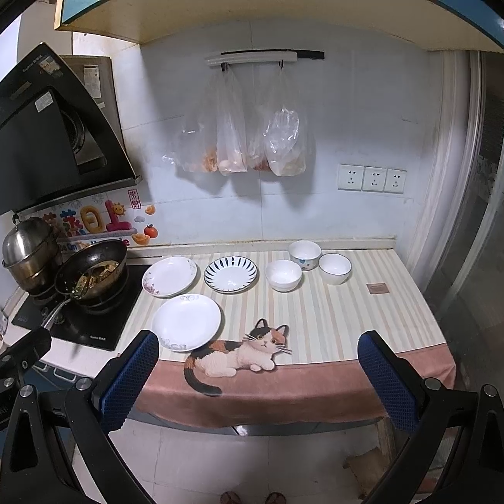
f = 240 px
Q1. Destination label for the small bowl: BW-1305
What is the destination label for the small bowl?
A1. BW-1305

Q2. Measure the width of the plain white bowl located at <283, 275> from the image.
A2. 12.4 centimetres

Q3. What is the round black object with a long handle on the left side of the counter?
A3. It is a frying pan or wok sitting on the stove.

Q4. The blue-striped plate located at <231, 273> — how wide is it in reality?
A4. 19.7 centimetres

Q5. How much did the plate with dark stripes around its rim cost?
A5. The photo can't show what that plate cost, so I can't tell.

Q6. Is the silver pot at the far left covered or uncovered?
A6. The silver pot is covered with a lid.

Q7. distance between the striped cat mat located at <337, 310> and the plain white bowl located at <283, 275>?
A7. 22.4 centimetres

